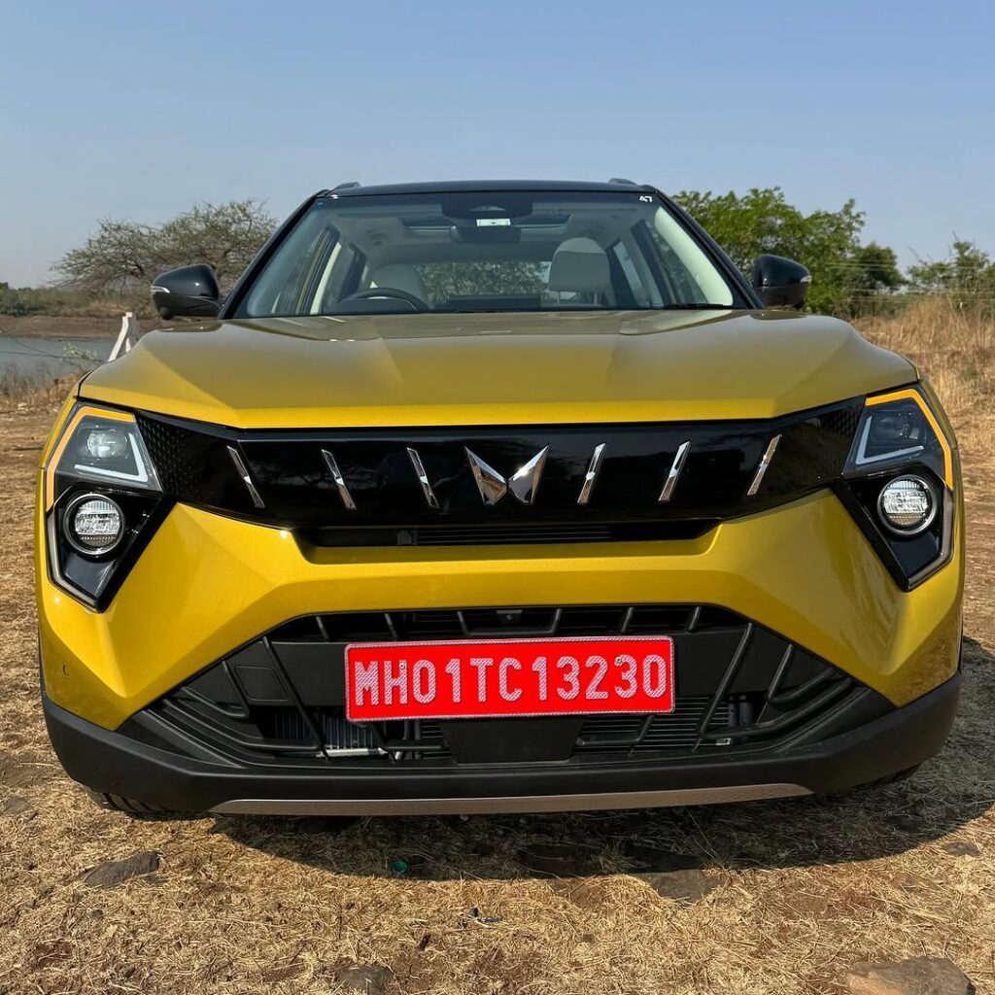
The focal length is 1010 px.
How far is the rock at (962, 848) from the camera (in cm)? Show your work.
Endpoints: (943, 848), (979, 849)
True size ≈ 7.4 cm
Size in the image = √((979 - 943)² + (849 - 848)²) = 36 px
Distance from the camera = focal length · true size / size in the image = 1010 · 7.4 / 36 = 207.6 cm
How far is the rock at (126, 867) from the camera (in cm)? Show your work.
Endpoints: (83, 883), (161, 857)
True size ≈ 16.2 cm
Size in the image = √((161 - 83)² + (883 - 857)²) = 82 px
Distance from the camera = focal length · true size / size in the image = 1010 · 16.2 / 82 = 199.5 cm
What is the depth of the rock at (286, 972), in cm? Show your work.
Endpoints: (261, 980), (304, 965)
True size ≈ 7.5 cm
Size in the image = √((304 - 261)² + (980 - 965)²) = 46 px
Distance from the camera = focal length · true size / size in the image = 1010 · 7.5 / 46 = 164.7 cm
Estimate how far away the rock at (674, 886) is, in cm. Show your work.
Endpoints: (633, 877), (724, 877)
True size ≈ 17.3 cm
Size in the image = 724 - 633 = 91 px
Distance from the camera = focal length · true size / size in the image = 1010 · 17.3 / 91 = 192.0 cm
